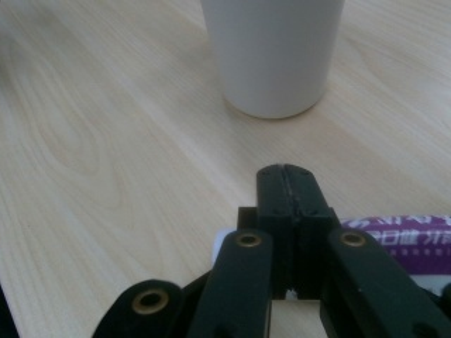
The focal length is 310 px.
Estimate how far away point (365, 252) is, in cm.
6.6
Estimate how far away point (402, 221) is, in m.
0.123
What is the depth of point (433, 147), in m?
0.174
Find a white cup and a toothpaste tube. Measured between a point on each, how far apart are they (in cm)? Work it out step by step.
White cup: at (272, 35), depth ≈ 13.6 cm
Toothpaste tube: at (450, 249), depth ≈ 11.7 cm
Offset across the image ≈ 11.3 cm
Depth offset = 13.6 − 11.7 = 1.9 cm
Straight-line distance = √(offset across the image² + depth offset²) = √(11.3² + 1.9²) = 11.5 cm
